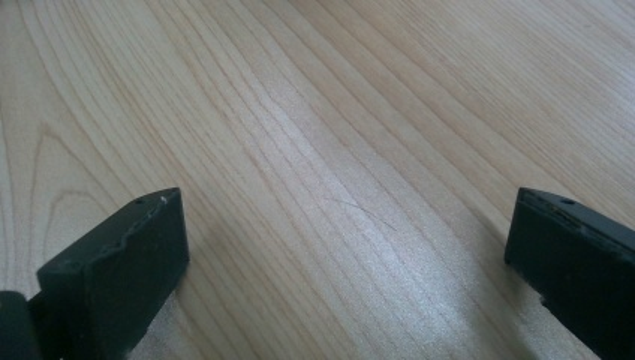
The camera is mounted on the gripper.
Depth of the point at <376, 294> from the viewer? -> Around 9.1 cm
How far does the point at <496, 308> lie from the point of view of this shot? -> Around 9.0 cm
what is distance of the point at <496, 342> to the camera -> Around 8.6 cm
